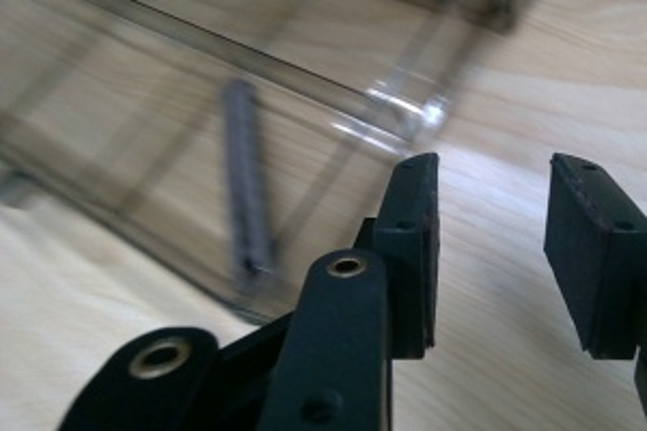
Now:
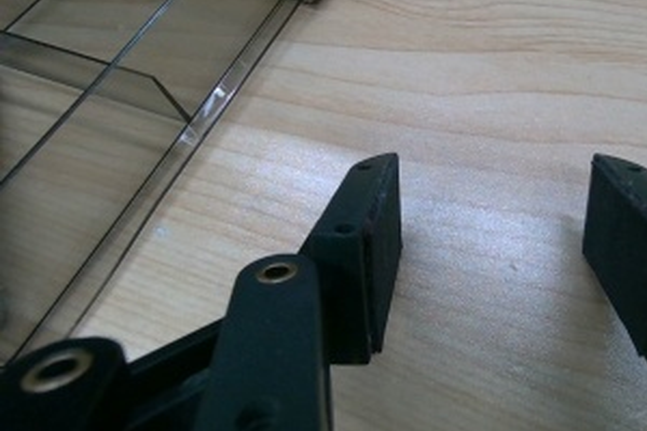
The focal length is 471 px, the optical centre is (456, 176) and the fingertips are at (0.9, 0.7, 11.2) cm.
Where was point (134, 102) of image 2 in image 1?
[363, 117]
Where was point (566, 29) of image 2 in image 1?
out of view
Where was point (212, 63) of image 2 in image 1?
[420, 84]
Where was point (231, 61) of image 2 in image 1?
[434, 83]
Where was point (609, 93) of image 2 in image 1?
out of view
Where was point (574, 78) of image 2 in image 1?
out of view
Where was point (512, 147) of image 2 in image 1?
out of view
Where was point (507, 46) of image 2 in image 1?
out of view
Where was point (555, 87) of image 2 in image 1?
out of view
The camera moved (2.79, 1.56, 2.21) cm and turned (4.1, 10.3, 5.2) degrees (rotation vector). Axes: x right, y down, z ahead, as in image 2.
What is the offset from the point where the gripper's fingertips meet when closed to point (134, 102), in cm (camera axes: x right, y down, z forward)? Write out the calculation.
Same point in image 1: (363, 117)
Lens distortion: small
Corrected for the turn = (363, 117) rotated by (-4.1, -10.3, -5.2) degrees = (268, 162)
Disparity in x = 268 - 134 = 134 px
Pixels from centre = 268 - 456 = -188 px
Depth = (focal length · move right - pixels from centre · move ahead) / disparity = (471 · 2.79 - (-188) · 2.21) / 134 = (1314.09 - (-415.48)) / 134 = 1729.57 / 134 = 12.9 cm
Right of the camera = (x - centre x) · depth / focal length = (134 - 456) · 12.9 / 471 = -8.8 cm
Down from the camera = (y - centre y) · depth / focal length = (102 - 176) · 12.9 / 471 = -2.0 cm
From the fingertips = (right, down, depth) - fingertips = (-8.8, -2.0, 12.9) - (0.9, 0.7, 11.2) = (-9.7, -2.7, 1.7) cm
Between the fingers? no
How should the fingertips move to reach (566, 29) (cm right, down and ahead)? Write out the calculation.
Same point in image 1: out of view, so can't triangulate
Depth by eye ≈ 14.4 cm
Right of the camera = (x - centre x) · depth / focal length = (566 - 456) · 14.4 / 471 = 3.4 cm
Down from the camera = (y - centre y) · depth / focal length = (29 - 176) · 14.4 / 471 = -4.5 cm
From the fingertips = (right, down, depth) - fingertips = (3.4, -4.5, 14.4) - (0.9, 0.7, 11.2) = (2.5, -5.2, 3.2) cm
Between the fingers? no
